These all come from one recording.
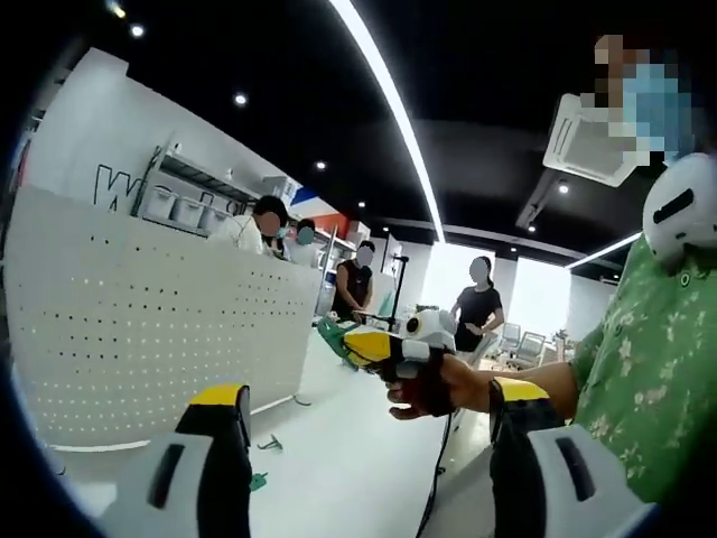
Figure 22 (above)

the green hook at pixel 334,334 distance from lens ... 225mm.
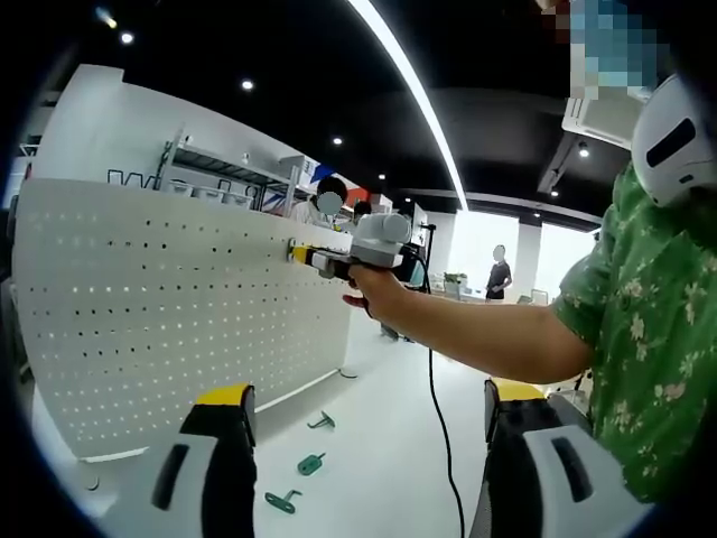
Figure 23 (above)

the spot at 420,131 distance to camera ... 2857mm.
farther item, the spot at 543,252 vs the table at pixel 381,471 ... The spot at 543,252.
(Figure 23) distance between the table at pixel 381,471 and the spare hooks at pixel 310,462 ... 113mm.
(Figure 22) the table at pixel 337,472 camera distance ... 332mm.
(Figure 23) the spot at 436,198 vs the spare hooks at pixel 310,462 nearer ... The spare hooks at pixel 310,462.
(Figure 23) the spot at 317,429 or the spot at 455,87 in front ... The spot at 317,429.
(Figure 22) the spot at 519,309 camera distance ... 4986mm.
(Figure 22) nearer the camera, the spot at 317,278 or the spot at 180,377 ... The spot at 180,377.
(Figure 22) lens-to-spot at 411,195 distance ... 4196mm.
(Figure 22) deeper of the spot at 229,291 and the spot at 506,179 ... The spot at 506,179.
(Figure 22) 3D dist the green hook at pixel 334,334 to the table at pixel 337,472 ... 335mm.
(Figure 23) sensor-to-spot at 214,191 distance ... 1744mm.
